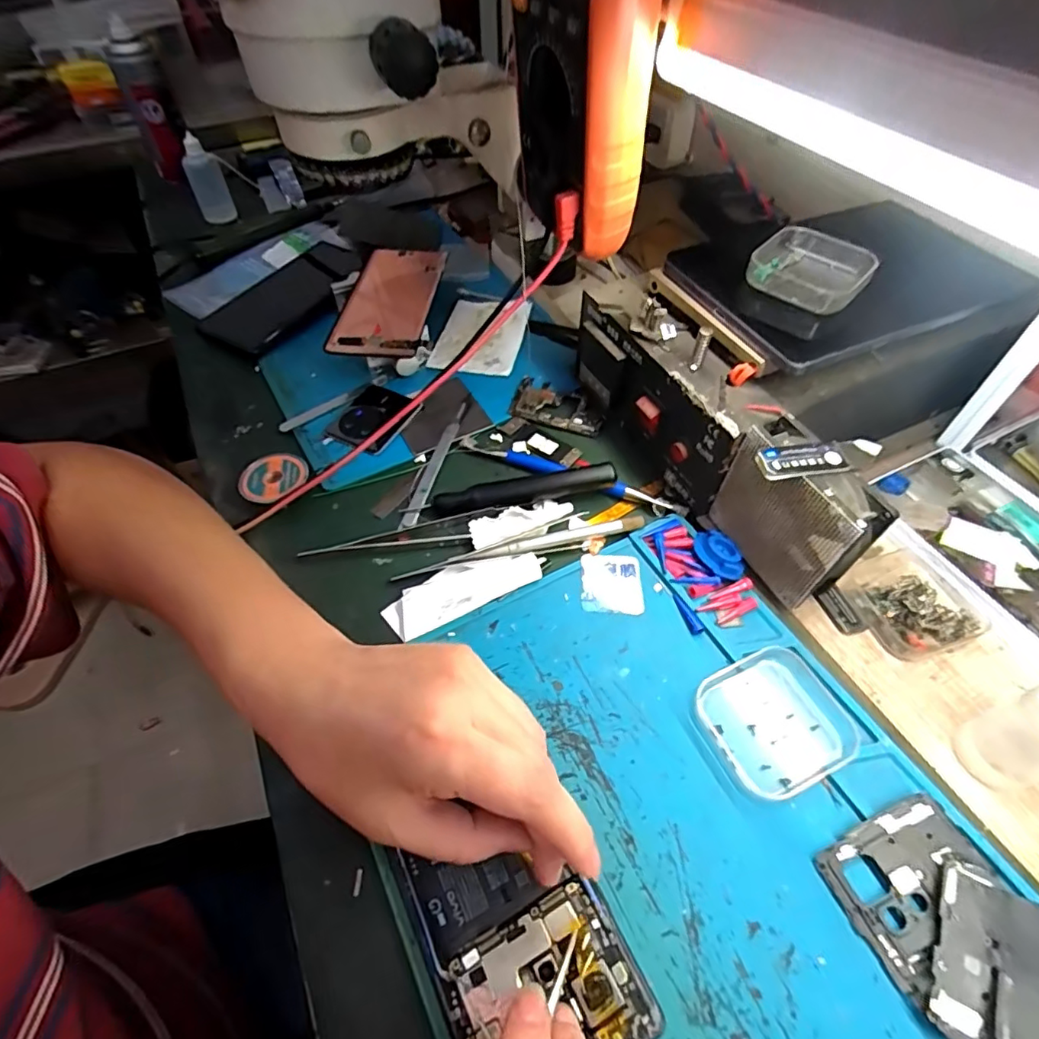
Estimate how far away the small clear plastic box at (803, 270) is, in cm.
34.4
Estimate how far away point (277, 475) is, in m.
0.382
